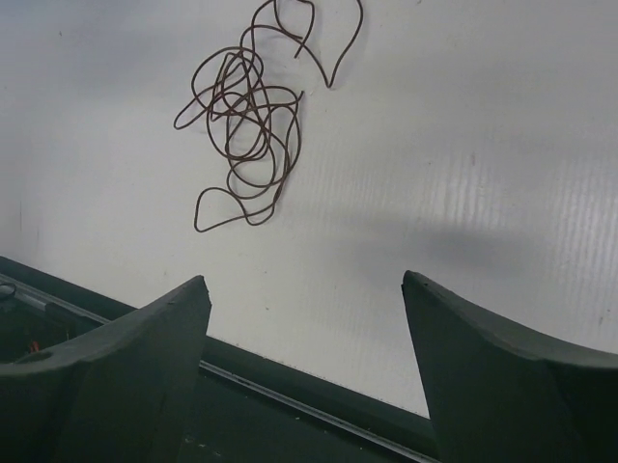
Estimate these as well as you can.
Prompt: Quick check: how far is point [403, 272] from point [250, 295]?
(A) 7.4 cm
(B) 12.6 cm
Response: B

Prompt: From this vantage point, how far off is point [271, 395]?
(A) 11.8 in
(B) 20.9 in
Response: A

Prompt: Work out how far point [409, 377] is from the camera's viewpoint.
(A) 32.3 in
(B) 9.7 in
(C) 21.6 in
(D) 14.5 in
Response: B

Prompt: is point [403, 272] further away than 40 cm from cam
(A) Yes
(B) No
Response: B

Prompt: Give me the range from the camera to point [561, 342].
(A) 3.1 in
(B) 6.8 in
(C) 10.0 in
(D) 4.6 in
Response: A

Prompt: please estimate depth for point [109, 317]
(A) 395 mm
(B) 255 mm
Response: A

